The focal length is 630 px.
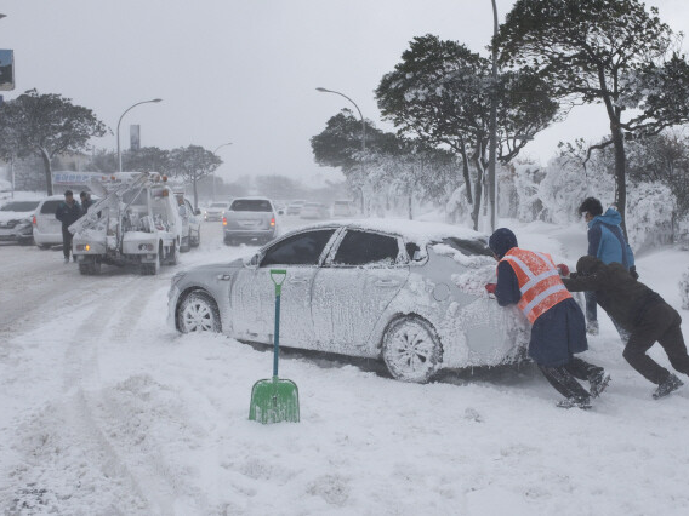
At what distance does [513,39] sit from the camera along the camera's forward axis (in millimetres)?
17321

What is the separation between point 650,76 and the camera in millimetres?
16426

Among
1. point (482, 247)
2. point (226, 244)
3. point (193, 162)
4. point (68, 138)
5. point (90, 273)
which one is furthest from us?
point (193, 162)

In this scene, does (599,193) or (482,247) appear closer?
(482,247)

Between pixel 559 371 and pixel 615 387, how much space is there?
93cm

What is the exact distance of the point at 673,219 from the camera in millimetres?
20354

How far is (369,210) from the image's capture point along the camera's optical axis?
48.4 metres

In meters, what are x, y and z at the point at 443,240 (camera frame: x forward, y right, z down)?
(5.92, 0.93, -0.16)

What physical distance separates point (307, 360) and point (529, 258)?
258cm

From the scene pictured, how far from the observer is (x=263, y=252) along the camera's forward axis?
687cm

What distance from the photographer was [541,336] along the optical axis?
4.91 metres

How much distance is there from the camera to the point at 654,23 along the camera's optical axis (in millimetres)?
16176

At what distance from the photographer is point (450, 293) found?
5315mm

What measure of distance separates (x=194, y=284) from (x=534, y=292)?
3879mm

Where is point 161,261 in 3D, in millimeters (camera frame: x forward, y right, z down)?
(15782, -4525, 75)

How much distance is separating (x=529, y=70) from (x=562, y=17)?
5.93 feet

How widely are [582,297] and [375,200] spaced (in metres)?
47.6

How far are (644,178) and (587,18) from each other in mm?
7472

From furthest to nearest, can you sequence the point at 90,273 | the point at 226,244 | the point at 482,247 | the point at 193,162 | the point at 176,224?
the point at 193,162
the point at 226,244
the point at 176,224
the point at 90,273
the point at 482,247

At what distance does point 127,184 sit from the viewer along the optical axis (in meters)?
14.1

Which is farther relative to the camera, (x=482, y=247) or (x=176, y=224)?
(x=176, y=224)

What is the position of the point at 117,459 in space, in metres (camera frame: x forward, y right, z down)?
(3.98, -1.42, 1.26)
